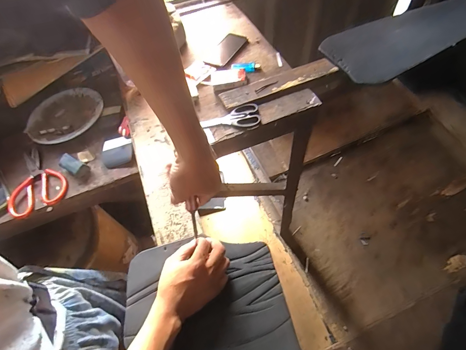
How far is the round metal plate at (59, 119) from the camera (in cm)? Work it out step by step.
Edge pixels: (24, 132), (100, 94)
Physical size parallel to the image plane ≈ 22.8 cm
Size in pixels = √((100 - 24)² + (132 - 94)²) = 85 px
Focal length ≈ 270 px
Distance = focal length × physical size / size in pixels = 270 × 22.8 / 85 = 72.4 cm
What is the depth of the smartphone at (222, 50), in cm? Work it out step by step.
Edge pixels: (209, 65), (240, 35)
Physical size parallel to the image plane ≈ 13.4 cm
Size in pixels = √((240 - 209)² + (65 - 35)²) = 43 px
Distance = focal length × physical size / size in pixels = 270 × 13.4 / 43 = 84.1 cm
